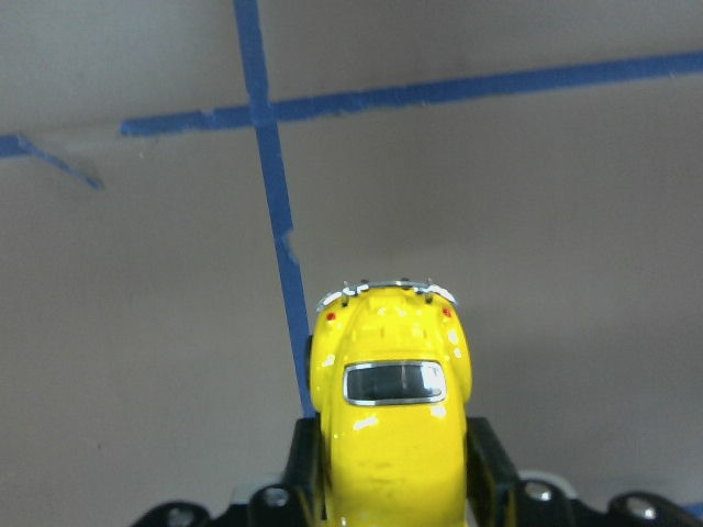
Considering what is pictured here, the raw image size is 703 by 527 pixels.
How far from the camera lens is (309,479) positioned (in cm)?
12.3

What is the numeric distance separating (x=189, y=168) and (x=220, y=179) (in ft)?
0.047

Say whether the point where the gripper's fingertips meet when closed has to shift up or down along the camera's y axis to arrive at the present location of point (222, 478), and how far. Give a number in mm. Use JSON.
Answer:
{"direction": "down", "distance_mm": 53}

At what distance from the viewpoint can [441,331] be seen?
0.147 meters

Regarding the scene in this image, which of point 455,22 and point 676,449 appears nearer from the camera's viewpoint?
point 455,22

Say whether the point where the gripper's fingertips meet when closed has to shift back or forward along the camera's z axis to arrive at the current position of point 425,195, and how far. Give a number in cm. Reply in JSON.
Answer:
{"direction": "forward", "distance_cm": 7.8}

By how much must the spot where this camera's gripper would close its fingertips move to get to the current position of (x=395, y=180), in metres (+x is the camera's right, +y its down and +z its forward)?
(0.007, -0.097, 0.076)

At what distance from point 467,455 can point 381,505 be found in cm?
3.1

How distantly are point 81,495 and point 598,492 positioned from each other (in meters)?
0.274

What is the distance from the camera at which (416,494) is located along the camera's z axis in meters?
0.131

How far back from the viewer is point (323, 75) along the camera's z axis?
22.5 centimetres

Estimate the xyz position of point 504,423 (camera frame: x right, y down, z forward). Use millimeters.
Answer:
(76, 85, 264)

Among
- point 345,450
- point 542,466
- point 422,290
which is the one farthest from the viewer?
point 542,466

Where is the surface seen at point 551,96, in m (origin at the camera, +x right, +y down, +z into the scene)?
(0.088, -0.075, 0.231)

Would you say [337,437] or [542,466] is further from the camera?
[542,466]

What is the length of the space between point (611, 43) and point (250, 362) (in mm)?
225

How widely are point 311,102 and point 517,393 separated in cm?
17.6

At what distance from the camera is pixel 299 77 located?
8.86 inches

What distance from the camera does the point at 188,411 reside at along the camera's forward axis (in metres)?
0.255

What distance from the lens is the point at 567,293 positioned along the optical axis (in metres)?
0.251

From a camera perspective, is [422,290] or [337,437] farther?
[422,290]

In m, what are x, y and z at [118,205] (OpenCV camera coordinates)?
(-0.110, -0.025, 0.233)

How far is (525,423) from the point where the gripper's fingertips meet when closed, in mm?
132

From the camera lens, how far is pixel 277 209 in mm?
236

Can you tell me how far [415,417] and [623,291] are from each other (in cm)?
16.8

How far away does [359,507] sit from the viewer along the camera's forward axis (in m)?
0.132

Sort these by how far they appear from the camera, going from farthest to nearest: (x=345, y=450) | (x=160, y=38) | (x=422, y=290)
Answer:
(x=160, y=38)
(x=422, y=290)
(x=345, y=450)
